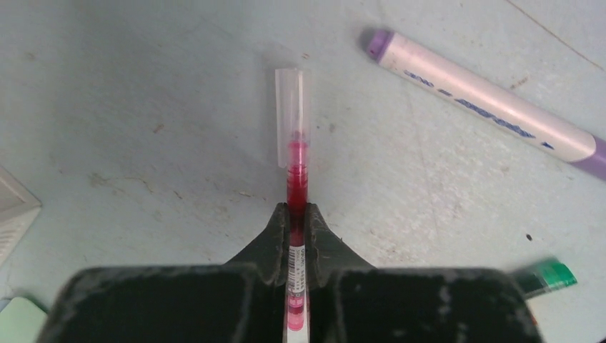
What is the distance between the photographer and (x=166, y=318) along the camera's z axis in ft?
0.10

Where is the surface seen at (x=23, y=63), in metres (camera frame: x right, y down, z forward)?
(-0.148, -0.057, 0.160)

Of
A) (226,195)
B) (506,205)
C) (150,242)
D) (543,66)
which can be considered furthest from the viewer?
(150,242)

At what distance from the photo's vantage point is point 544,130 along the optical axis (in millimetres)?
114

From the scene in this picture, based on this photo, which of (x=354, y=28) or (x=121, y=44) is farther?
(x=121, y=44)

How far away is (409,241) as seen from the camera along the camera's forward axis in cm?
15.1

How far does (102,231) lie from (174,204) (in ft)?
0.19

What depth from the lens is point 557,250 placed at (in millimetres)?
138

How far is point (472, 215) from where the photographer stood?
0.14m

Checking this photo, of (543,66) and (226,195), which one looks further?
(226,195)

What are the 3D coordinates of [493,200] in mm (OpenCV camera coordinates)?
(85, 12, 137)

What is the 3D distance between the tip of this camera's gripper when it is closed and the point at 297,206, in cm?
1.4

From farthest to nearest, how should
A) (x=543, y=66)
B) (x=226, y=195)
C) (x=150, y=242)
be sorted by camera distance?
(x=150, y=242)
(x=226, y=195)
(x=543, y=66)

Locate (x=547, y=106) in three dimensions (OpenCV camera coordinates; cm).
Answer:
(9.6, -2.6, 12.0)

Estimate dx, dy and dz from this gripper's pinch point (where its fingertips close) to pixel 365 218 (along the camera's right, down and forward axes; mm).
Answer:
(32, 5, 3)

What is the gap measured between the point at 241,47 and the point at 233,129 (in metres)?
0.04

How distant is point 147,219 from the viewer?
180 mm

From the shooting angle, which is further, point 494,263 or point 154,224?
point 154,224

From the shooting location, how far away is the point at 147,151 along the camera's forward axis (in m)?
0.16

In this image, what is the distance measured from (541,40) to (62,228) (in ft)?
0.89

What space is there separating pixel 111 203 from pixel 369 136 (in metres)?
0.15

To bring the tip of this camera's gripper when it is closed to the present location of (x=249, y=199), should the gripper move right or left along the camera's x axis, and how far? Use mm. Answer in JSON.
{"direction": "left", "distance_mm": 27}

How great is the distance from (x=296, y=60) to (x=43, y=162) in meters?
0.17

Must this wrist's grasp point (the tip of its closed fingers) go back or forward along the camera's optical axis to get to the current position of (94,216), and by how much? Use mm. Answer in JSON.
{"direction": "forward", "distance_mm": 38}

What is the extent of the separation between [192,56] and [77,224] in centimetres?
13.6

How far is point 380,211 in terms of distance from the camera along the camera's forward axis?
0.489ft

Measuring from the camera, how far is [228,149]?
0.505 ft
